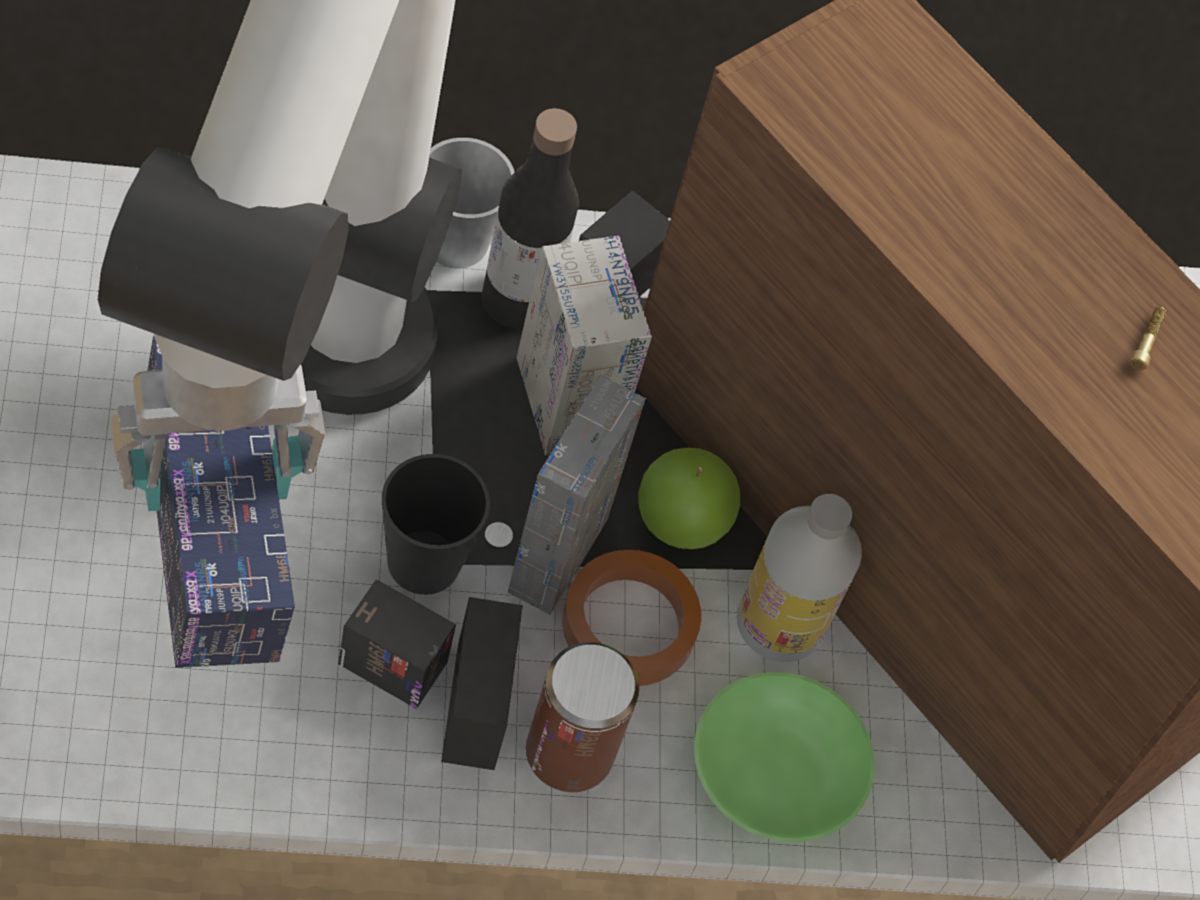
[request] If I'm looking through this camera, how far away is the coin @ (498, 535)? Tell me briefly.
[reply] Roughly 201 centimeters from the viewpoint.
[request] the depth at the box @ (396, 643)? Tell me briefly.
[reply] 189 centimeters from the camera.
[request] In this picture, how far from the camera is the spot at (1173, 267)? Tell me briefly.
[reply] 175 centimeters.
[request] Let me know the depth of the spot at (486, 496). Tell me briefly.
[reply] The depth is 192 centimeters.
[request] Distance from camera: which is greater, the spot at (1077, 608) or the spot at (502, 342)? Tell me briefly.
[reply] The spot at (502, 342) is the more distant one.
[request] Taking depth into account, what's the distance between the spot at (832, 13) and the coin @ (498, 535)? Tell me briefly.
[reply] 48 centimeters or so.
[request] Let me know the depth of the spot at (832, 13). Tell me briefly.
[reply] Approximately 182 centimeters.
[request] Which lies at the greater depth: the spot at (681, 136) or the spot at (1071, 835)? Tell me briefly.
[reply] The spot at (681, 136) is more distant.
